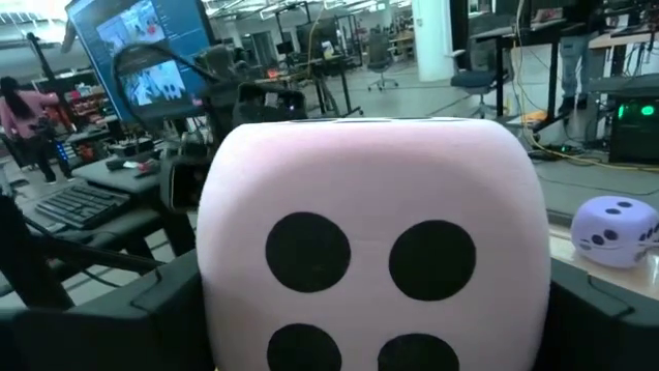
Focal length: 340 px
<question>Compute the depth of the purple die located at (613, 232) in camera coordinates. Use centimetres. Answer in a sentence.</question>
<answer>Looking through the camera, the purple die located at (613, 232) is about 47.3 centimetres away.</answer>
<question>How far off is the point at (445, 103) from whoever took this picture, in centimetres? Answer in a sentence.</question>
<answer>From where the picture was taken, the point at (445, 103) is about 473.0 centimetres away.</answer>
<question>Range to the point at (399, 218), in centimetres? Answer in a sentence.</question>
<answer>The distance from the camera to the point at (399, 218) is 6.6 centimetres.</answer>
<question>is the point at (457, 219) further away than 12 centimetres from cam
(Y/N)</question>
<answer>N.</answer>
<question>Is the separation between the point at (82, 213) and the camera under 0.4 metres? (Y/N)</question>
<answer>N.</answer>
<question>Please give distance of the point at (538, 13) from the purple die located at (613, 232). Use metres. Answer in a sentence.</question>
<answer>The straight-line distance between the point at (538, 13) and the purple die located at (613, 232) is 3.073 metres.</answer>
